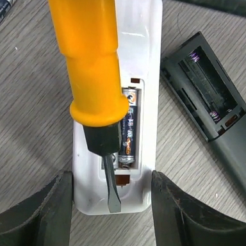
**Question:** How far should the hand move laterally to line up with the white remote located at x=138, y=36?
**Answer:** 1.5cm to the right.

**Question:** How far into the scene is the white remote located at x=138, y=36, counting from the camera?
**Answer:** I'd estimate 13.7cm.

